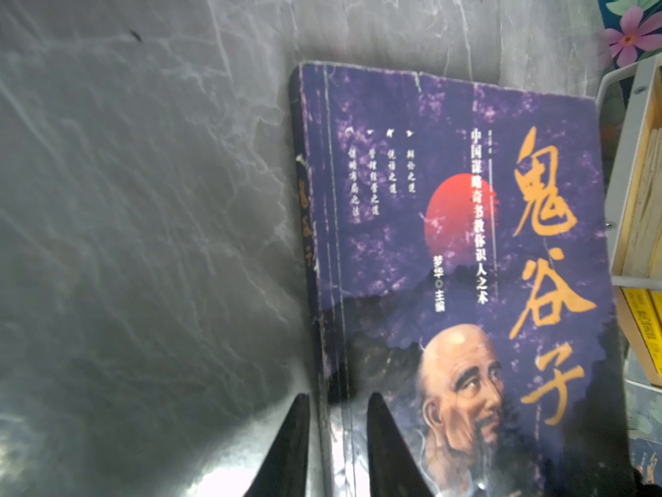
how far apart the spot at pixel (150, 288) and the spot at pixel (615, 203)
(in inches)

Somewhere around 12 inches.

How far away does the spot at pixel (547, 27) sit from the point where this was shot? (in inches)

Looks like 8 inches.

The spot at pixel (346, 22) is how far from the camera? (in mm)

Depth: 110 millimetres.

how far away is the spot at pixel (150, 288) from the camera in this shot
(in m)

Around 0.08 metres.

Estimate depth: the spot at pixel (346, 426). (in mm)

The spot at pixel (346, 426) sits about 89 millimetres away.

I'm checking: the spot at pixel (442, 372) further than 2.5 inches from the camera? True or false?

True.

